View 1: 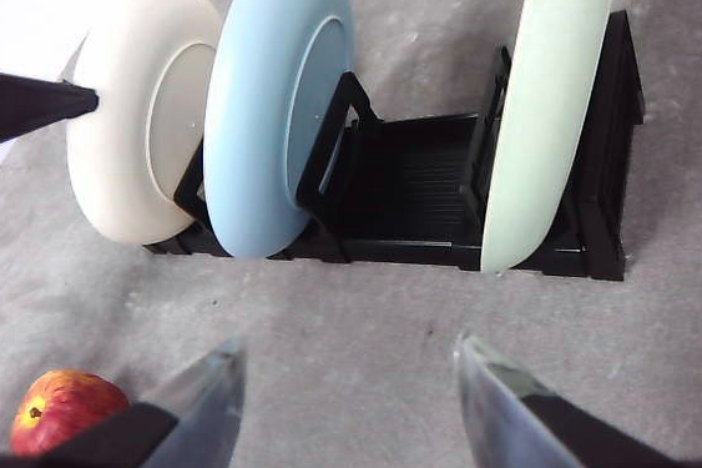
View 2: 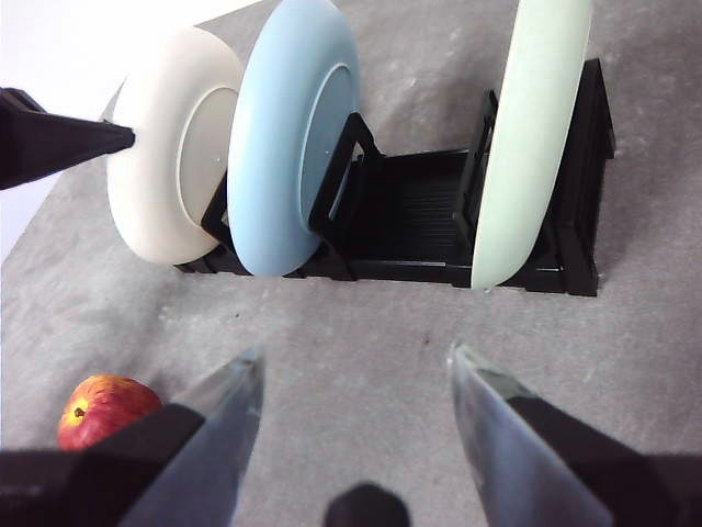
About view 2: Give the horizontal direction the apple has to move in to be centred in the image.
right
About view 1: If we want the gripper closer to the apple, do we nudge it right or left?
left
